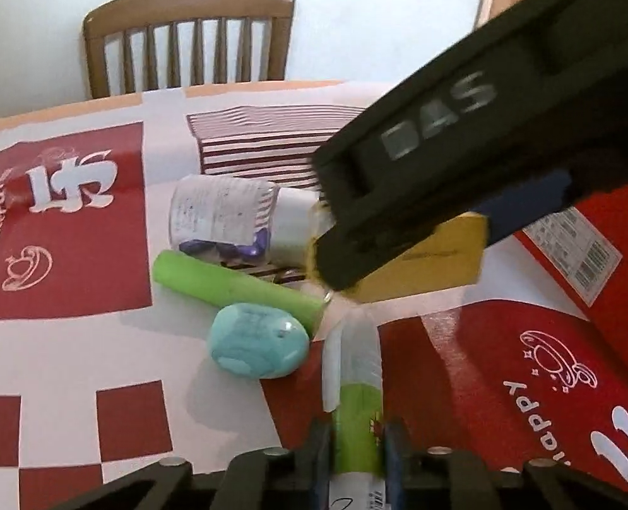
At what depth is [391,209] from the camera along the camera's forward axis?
0.275 feet

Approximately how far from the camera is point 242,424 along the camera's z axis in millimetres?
167

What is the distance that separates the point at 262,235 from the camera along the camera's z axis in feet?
0.695

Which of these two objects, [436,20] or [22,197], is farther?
[436,20]

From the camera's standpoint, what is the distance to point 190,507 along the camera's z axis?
8.4 cm

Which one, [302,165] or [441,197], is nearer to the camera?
[441,197]

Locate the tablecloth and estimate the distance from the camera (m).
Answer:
(14, 350), 0.174 m

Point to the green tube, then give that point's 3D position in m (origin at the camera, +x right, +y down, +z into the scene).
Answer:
(242, 288), at (-0.031, 0.014, 0.200)

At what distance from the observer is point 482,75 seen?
68 millimetres

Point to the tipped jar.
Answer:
(229, 218)

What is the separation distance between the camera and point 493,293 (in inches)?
9.15

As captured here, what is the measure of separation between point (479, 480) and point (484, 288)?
6.56 inches

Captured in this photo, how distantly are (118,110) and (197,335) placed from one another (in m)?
0.274

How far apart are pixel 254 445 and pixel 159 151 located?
0.660 feet

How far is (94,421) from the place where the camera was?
0.158 metres

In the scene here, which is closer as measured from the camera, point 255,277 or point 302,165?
point 255,277

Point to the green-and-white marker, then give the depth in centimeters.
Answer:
(356,401), 14.2 centimeters

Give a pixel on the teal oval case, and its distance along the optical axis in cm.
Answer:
[259, 341], 17.5 cm

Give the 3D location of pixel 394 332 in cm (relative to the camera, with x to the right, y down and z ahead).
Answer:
(3.6, 3.4, 20.6)

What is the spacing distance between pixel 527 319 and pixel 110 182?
252mm

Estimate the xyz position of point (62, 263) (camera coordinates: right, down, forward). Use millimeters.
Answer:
(-130, 1, 221)

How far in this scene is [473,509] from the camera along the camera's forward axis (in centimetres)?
6.9
